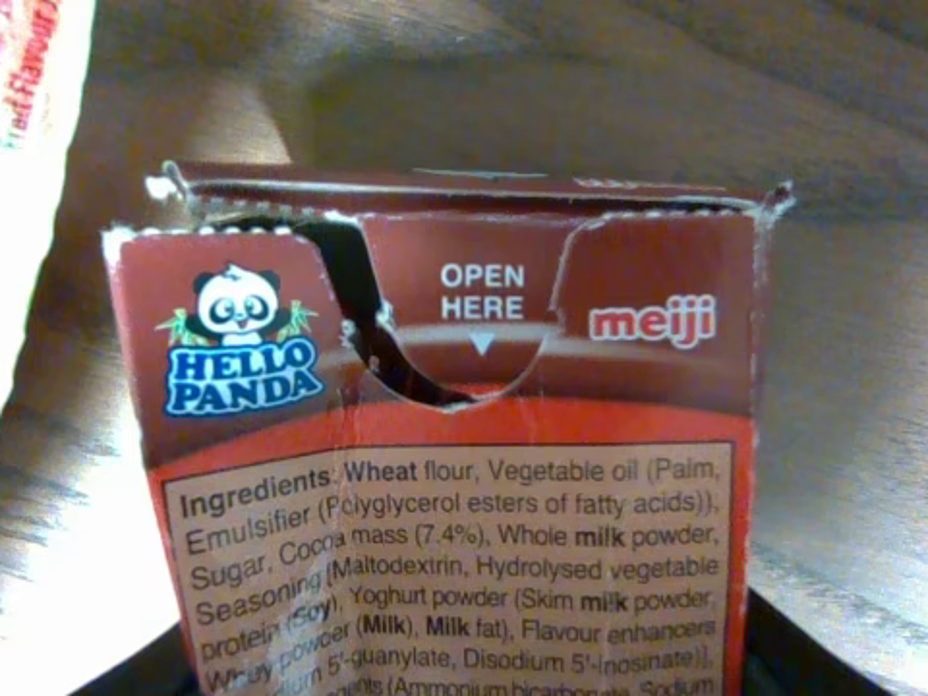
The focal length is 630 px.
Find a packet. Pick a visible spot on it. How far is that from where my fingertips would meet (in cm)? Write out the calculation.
Where the fingertips would meet: pixel (480, 571), depth ≈ 9.5 cm
Packet: pixel (439, 348), depth ≈ 5.6 cm
Ahead = object depth − fingertip depth = 5.6 − 9.5 = -3.9 cm
Right of the fingertips ≈ -0.3 cm
Down from the fingertips ≈ -3.4 cm
Straight-line distance = √(ahead² + right² + down²) = √((-3.9)² + (-0.3)² + (-3.4)²) = 5.2 cm
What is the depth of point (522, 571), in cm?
5.8
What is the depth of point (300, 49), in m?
0.091
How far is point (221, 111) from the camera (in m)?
0.092
